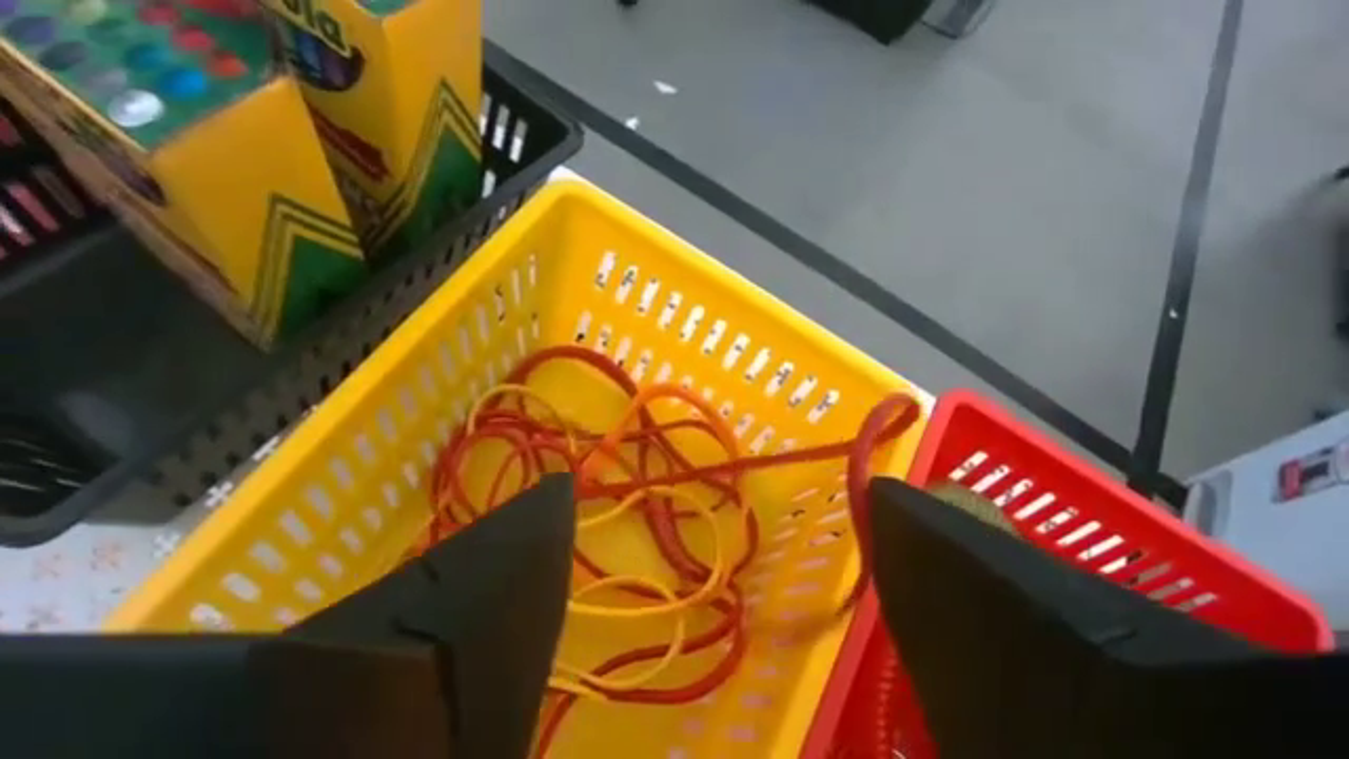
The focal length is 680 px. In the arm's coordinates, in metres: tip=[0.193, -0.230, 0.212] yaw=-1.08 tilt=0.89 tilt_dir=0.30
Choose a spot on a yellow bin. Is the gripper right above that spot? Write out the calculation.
Yellow bin: pixel (424, 507)
Spot straight below the gripper: (640, 601)
Error right in the image ≈ -0.058 m
Error up in the image ≈ 0.022 m
Image right, in the arm's axes = (cos(yaw), sin(yaw)) = (cos(-1.08), sin(-1.08)) = (0.471, -0.882)
Image up, in the arm's axes = (-sin(yaw), cos(yaw)) = (0.882, 0.471)
Move = error right × image right + error up × image up = -0.058 × (0.471, -0.882) + 0.022 × (0.882, 0.471) = (-0.008, 0.062) m
Goal = tip + move = (0.193, -0.230) + (-0.008, 0.062) = (0.185, -0.168) m
Distance to move = √((-0.008)² + 0.062²) = 0.063 m
Lined up (within 0.02 m)? 0.063 ≥ 0.02, so no
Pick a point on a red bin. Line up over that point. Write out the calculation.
Red bin: pixel (1054, 530)
Spot straight below the gripper: (640, 601)
Error right in the image ≈ 0.112 m
Error up in the image ≈ 0.019 m
Image right, in the arm's axes = (cos(yaw), sin(yaw)) = (cos(-1.08), sin(-1.08)) = (0.471, -0.882)
Image up, in the arm's axes = (-sin(yaw), cos(yaw)) = (0.882, 0.471)
Move = error right × image right + error up × image up = 0.112 × (0.471, -0.882) + 0.019 × (0.882, 0.471) = (0.070, -0.090) m
Goal = tip + move = (0.193, -0.230) + (0.070, -0.090) = (0.263, -0.320) m
Distance to move = √(0.070² + (-0.090)²) = 0.114 m
Lined up before moving (within 0.02 m)? 0.114 ≥ 0.02, so no
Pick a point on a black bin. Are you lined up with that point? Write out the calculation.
Black bin: pixel (127, 424)
Spot straight below the gripper: (640, 601)
Error right in the image ≈ -0.135 m
Error up in the image ≈ 0.038 m
Image right, in the arm's axes = (cos(yaw), sin(yaw)) = (cos(-1.08), sin(-1.08)) = (0.471, -0.882)
Image up, in the arm's axes = (-sin(yaw), cos(yaw)) = (0.882, 0.471)
Move = error right × image right + error up × image up = -0.135 × (0.471, -0.882) + 0.038 × (0.882, 0.471) = (-0.030, 0.137) m
Goal = tip + move = (0.193, -0.230) + (-0.030, 0.137) = (0.163, -0.093) m
Distance to move = √((-0.030)² + 0.137²) = 0.140 m
Lined up (within 0.02 m)? 0.140 ≥ 0.02, so no
